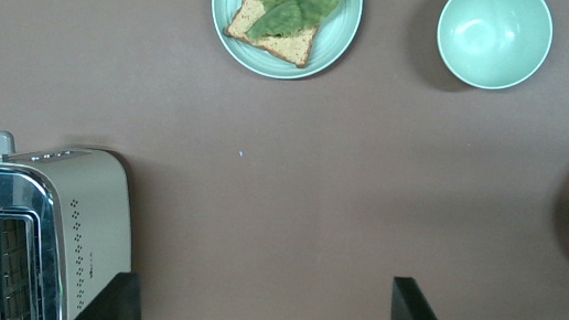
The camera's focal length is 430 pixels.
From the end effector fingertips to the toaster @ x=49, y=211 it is 15 inches.
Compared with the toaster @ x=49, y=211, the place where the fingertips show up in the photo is lower.
